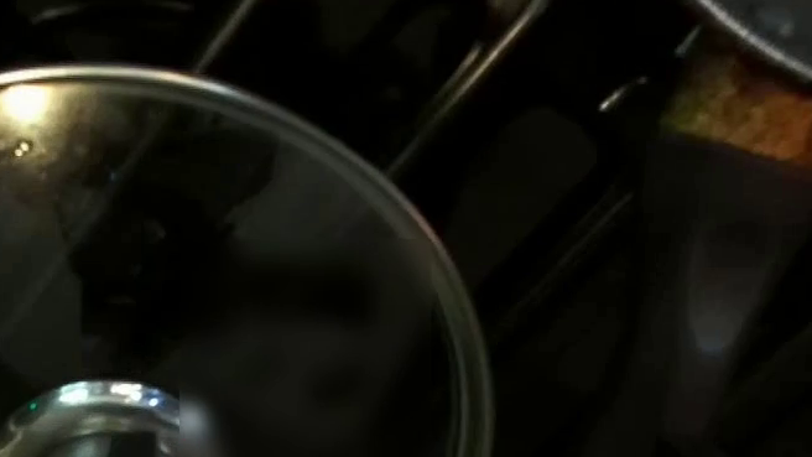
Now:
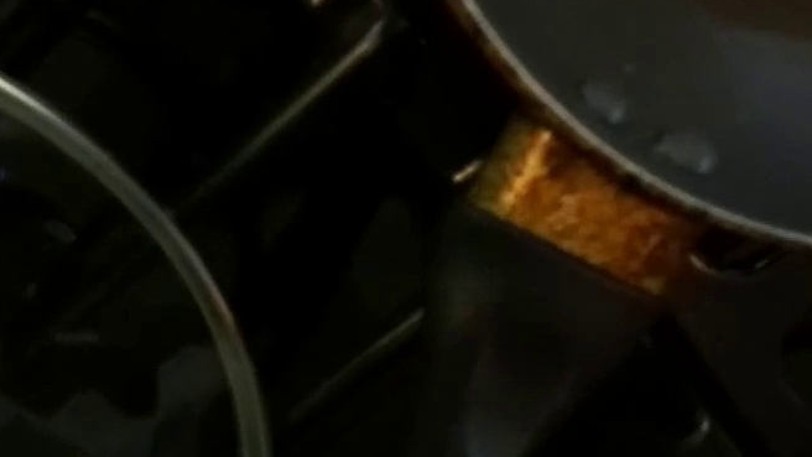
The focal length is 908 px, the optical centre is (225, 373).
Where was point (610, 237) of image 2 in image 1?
[794, 135]
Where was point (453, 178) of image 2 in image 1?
[598, 108]
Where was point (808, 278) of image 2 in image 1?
out of view
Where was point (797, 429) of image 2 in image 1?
out of view
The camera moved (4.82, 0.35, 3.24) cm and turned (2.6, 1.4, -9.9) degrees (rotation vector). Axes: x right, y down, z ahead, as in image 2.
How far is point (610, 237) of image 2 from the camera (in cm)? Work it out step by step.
Match in image 1: (794, 135)
Lens distortion: small
Corrected for the turn = (794, 135) rotated by (-2.6, -1.4, 9.9) degrees = (787, 278)
Shift in x = 787 - 610 = 177 px
Pixels from centre = 787 - 225 = 562 px
Depth = (focal length × move right - pixels from centre × move ahead) / shift = (908 × 4.82 - 562 × 3.24) / 177 = (4376.56 - 1820.88) / 177 = 2555.68 / 177 = 14.4 cm
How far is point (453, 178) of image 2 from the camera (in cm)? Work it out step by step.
Match in image 1: (598, 108)
Lens distortion: small
Corrected for the turn = (598, 108) rotated by (-2.6, -1.4, 9.9) degrees = (604, 219)
Shift in x = 604 - 453 = 151 px
Pixels from centre = 604 - 225 = 379 px
Depth = (focal length × move right - pixels from centre × move ahead) / shift = (908 × 4.82 - 379 × 3.24) / 151 = (4376.56 - 1227.96) / 151 = 3148.6 / 151 = 20.9 cm
